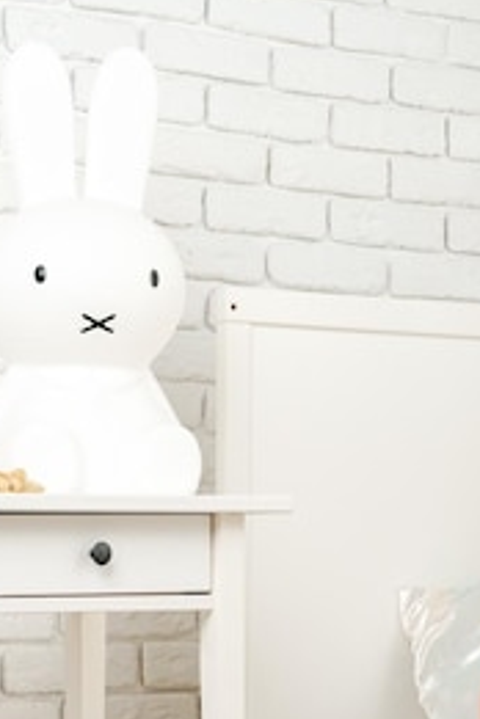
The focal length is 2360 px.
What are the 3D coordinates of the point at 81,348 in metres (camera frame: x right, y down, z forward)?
(-0.16, -0.01, 2.41)

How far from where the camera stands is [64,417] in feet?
7.83

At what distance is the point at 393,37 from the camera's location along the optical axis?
10.0 ft

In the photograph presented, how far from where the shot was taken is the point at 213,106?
2.91 metres

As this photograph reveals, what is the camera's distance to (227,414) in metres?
2.67

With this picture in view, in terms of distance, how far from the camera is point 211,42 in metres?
2.91

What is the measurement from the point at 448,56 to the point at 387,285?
319 mm

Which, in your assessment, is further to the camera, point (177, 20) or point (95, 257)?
point (177, 20)

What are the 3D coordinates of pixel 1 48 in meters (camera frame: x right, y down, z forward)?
(-0.27, -0.36, 2.73)

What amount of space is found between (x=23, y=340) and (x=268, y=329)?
1.29 feet

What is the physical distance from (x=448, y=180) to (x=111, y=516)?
97 centimetres

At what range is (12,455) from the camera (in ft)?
7.77

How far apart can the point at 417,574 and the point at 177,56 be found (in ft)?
2.26

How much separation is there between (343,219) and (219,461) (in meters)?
0.46

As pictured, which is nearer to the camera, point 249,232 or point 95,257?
point 95,257

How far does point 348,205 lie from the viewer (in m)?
3.01

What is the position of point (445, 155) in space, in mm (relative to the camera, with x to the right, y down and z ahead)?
(269, -266, 3099)

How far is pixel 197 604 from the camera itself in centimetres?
235

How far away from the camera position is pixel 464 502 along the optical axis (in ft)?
9.35

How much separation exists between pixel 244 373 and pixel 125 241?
1.04ft
